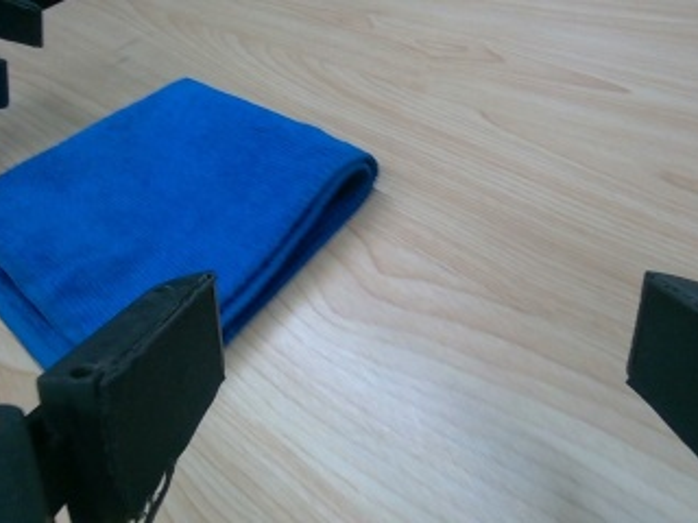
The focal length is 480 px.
(1) Camera-to-spot at pixel column 92, row 247 range? Round it. Tell me briefly.
Solution: Maybe 0.21m.
(2) What's the camera's distance to the spot at pixel column 526, row 286? Round it. Tell me briefly.
Solution: 0.17m from the camera.
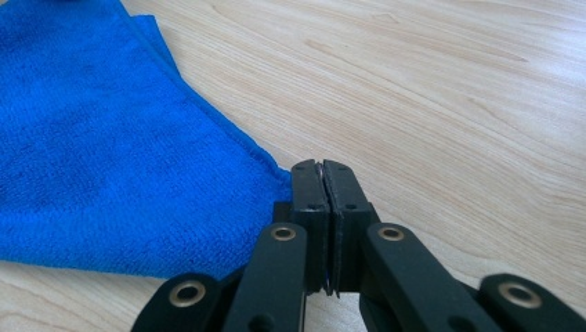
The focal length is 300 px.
(3) Camera-to-blue cloth near column 104, row 166 range? Round it. Tell me briefly.
Solution: Maybe 0.16m.
(4) What's the camera's distance to the spot at pixel column 559, row 215? Round it. Tell me briefly.
Solution: 0.15m from the camera.
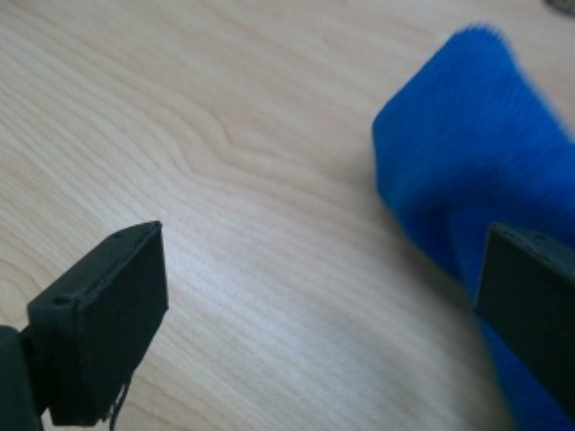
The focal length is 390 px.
(5) Camera-to-cloth near column 520, row 169 range? Round it. Tell me briefly.
Solution: Maybe 0.12m.
(6) What's the camera's distance to the spot at pixel column 24, row 392? Round it. Tell me briefly.
Solution: 0.05m from the camera.
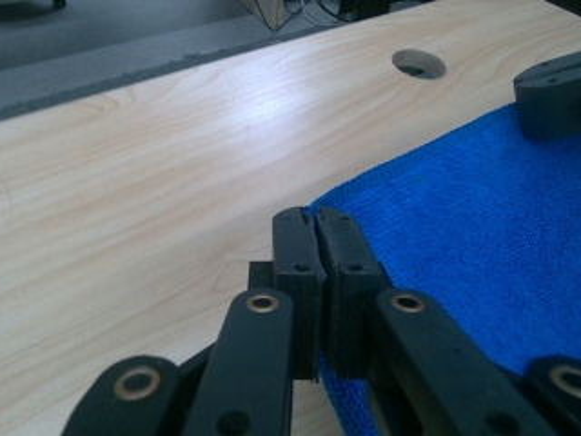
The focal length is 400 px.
(7) Camera-to-spot at pixel column 302, row 311 range? Round it. Tell me briefly.
Solution: Maybe 0.08m.
(8) What's the camera's distance to the spot at pixel column 20, row 113? Round it. Tell me briefly.
Solution: 1.10m from the camera.
